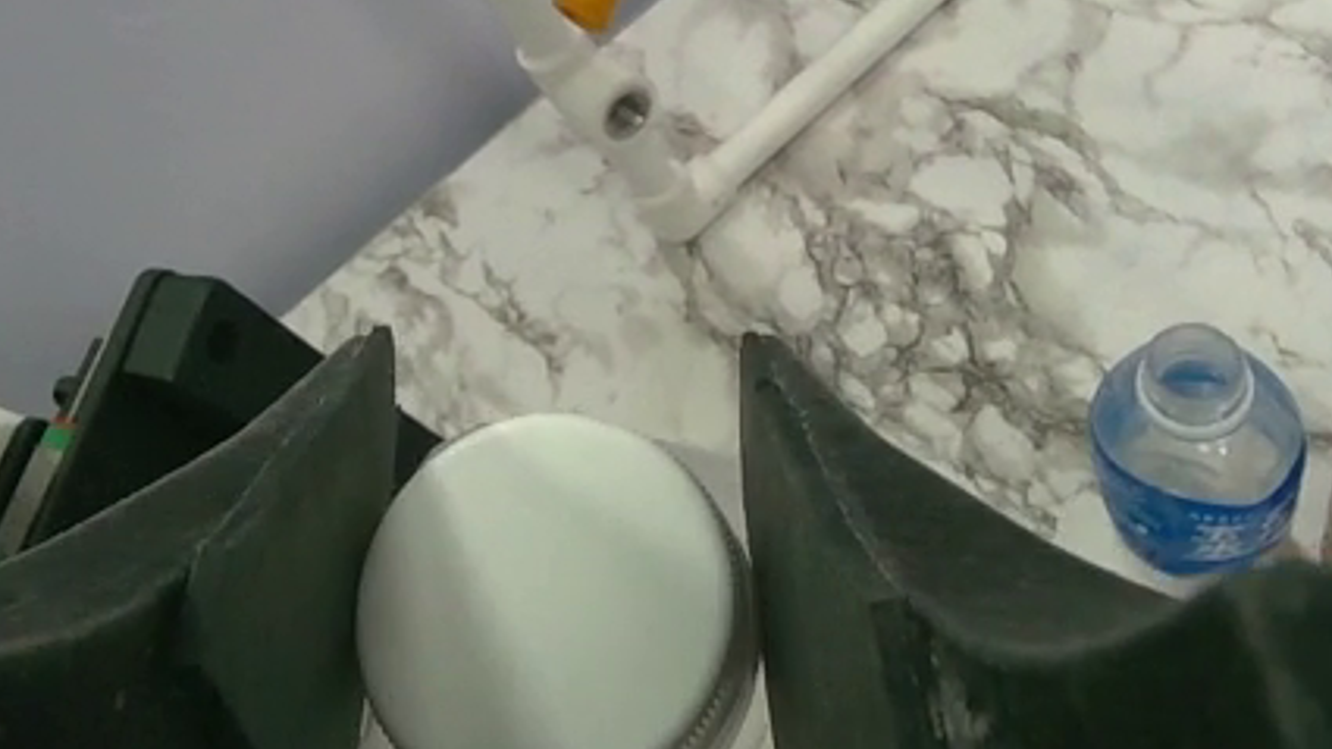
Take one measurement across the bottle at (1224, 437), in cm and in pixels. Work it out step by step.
True size: about 6.5 cm
Endpoints: (1105, 497), (1293, 403)
Size in pixels = sqrt((1293 - 1105)^2 + (497 - 403)^2) = 210 px
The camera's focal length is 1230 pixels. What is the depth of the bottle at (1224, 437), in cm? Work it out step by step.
Depth = focal length * true size / size in pixels = 1230 * 6.5 / 210 = 38.1 cm
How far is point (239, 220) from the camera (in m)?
0.788
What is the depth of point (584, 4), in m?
0.406
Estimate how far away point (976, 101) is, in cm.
68.0
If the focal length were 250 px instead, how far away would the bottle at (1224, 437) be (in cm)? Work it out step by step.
Depth = focal length * true size / size in pixels = 250 * 6.5 / 210 = 7.7 cm
